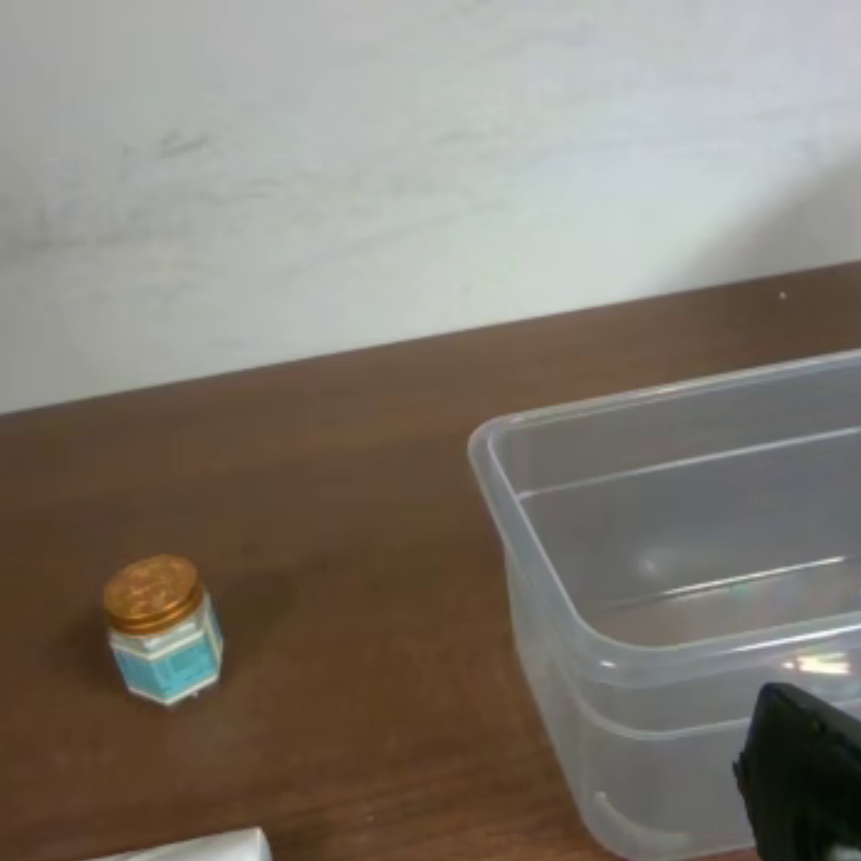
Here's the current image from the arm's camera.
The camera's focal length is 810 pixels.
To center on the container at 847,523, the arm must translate right.
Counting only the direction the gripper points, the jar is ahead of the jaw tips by 179 mm.
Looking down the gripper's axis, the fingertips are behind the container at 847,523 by 221 mm.
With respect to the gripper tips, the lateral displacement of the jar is 77 mm to the left.
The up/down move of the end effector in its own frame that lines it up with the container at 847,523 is 107 mm down.
